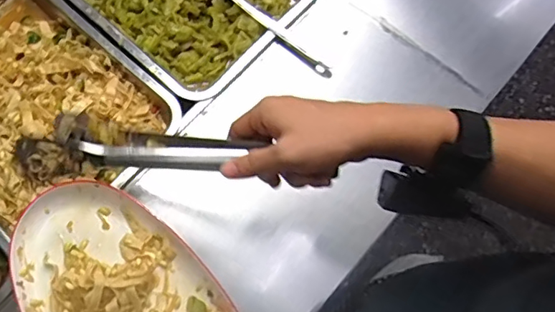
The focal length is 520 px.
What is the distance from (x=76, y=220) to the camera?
1.871 feet

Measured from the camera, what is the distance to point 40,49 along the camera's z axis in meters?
0.637

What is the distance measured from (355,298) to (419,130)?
0.167 meters

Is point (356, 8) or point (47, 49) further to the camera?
point (356, 8)

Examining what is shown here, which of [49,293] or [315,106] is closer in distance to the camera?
[315,106]

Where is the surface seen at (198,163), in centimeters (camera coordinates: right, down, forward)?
(-6.9, 0.7, 44.9)

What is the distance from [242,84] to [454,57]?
0.281 metres

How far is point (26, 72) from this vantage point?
612mm

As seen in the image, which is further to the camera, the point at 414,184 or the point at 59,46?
the point at 59,46

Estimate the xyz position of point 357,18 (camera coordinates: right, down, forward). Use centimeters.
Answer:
(10.4, -18.5, 71.1)

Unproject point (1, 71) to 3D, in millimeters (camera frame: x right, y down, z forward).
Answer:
(-354, -108, 623)

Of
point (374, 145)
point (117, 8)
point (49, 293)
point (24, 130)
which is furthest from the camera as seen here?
point (117, 8)

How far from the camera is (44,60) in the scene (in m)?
0.622

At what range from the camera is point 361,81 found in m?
0.699

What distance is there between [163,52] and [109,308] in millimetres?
334

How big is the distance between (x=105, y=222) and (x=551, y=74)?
67.59 inches

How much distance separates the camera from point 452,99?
2.303 ft

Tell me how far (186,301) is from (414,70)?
404 mm

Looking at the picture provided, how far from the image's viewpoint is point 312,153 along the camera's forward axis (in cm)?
41.3

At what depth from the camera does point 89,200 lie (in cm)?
57.8

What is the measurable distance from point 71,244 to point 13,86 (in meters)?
0.219

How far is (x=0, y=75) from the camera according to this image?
0.621 metres

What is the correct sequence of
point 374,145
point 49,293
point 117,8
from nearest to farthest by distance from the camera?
1. point 374,145
2. point 49,293
3. point 117,8
